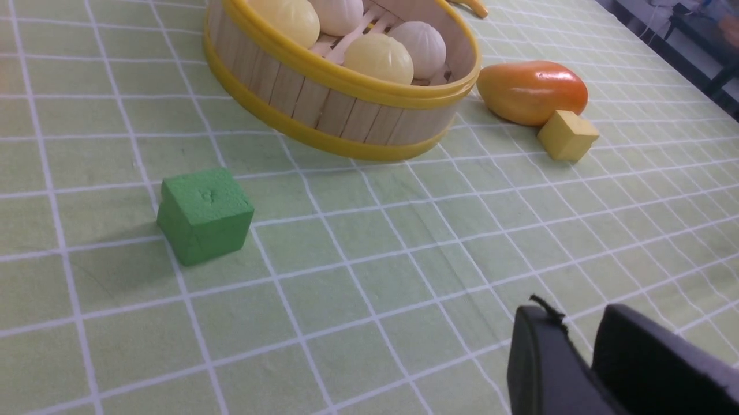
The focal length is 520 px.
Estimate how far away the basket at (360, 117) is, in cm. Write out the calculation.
Actual size ≈ 20.1 cm
Edge pixels: (219, 80), (476, 80)
Size in pixels = 476 − 219 = 257 px
Distance = focal length × actual size ÷ size in pixels = 520 × 20.1 ÷ 257 = 40.7 cm
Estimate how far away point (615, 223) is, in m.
0.511
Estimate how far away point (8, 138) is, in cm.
29.6
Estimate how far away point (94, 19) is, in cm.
40.3
